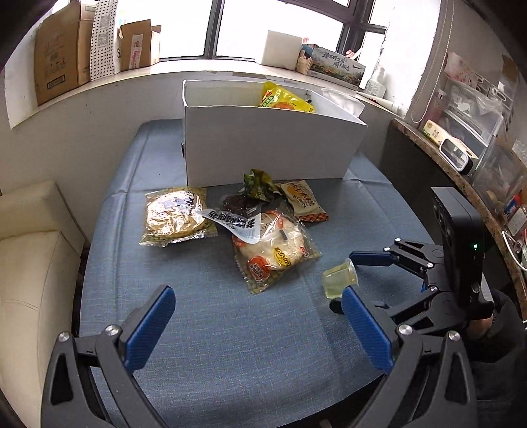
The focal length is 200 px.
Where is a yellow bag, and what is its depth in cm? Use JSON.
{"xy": [285, 99], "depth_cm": 31.5}
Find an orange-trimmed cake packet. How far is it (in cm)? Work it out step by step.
Location: (305, 201)
Opposite edges: (289, 181), (316, 222)
Size in the image = √((316 − 289)² + (222 − 181)²) = 49 px
Actual size ≈ 7.1 cm
Depth = focal length × actual size / size in the image = 200 × 7.1 / 49 = 29.0 cm
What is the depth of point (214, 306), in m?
0.18
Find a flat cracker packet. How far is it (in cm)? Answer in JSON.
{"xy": [175, 216], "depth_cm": 21.6}
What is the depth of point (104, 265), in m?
0.17
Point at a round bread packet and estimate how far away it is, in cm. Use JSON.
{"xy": [275, 254], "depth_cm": 20.8}
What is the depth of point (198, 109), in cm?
18.8
